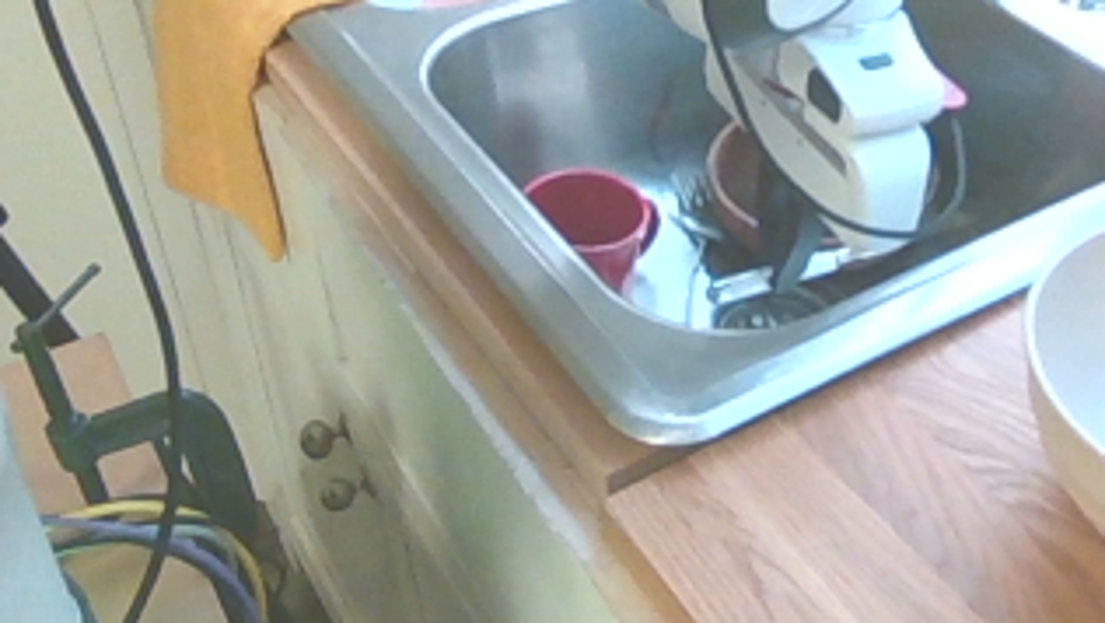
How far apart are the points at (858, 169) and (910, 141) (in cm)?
3.4
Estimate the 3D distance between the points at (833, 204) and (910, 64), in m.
0.095
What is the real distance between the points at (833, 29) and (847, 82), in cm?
3.2
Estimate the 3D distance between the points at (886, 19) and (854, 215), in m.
0.111
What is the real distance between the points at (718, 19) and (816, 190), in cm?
18.0
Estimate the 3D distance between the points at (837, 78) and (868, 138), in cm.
3.7
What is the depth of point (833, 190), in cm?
79.3
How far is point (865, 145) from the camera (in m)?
0.747
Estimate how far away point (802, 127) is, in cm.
81.2
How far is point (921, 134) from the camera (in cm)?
76.1
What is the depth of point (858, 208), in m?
0.764
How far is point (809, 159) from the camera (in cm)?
81.1
